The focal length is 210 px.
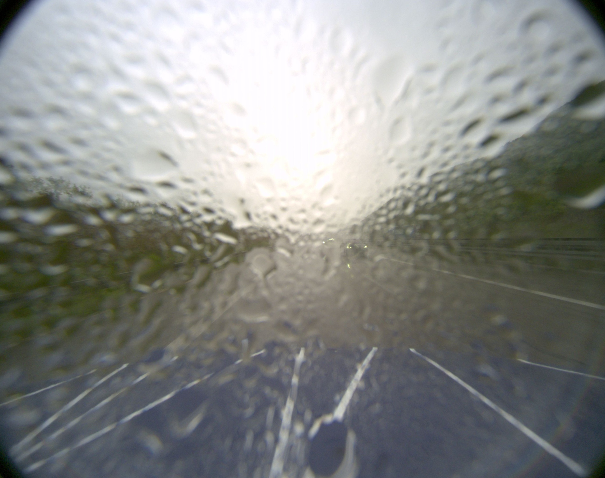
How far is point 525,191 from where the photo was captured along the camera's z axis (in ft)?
163

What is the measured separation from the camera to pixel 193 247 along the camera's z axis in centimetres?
1872

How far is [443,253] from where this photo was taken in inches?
655

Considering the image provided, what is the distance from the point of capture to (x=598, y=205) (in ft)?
92.9

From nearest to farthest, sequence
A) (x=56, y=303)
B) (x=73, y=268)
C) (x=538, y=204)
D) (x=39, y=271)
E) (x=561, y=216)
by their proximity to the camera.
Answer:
(x=56, y=303)
(x=39, y=271)
(x=73, y=268)
(x=561, y=216)
(x=538, y=204)

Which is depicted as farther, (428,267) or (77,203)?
(77,203)

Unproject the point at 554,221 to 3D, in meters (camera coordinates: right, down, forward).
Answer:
(36.81, -2.90, 31.16)

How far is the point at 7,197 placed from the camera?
10.1m

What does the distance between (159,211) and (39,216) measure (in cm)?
1022

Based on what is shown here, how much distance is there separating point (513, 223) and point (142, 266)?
171 feet

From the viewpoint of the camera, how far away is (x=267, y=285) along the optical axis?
7659 mm

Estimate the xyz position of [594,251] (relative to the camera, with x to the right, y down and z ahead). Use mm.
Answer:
(12713, 440, 9291)

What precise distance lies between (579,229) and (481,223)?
19048mm

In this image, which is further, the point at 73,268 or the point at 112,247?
the point at 112,247

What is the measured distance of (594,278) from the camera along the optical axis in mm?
7921

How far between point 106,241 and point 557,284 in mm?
21963

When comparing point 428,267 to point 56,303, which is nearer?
point 56,303

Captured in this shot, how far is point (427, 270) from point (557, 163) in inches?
2717

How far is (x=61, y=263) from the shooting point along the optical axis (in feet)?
27.8

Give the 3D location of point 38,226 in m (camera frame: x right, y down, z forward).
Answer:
(-12.40, -0.71, 9.92)

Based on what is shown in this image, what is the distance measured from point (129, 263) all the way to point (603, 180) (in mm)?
51382

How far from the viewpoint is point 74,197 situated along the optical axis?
14122mm

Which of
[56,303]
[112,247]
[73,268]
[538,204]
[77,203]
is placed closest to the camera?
[56,303]
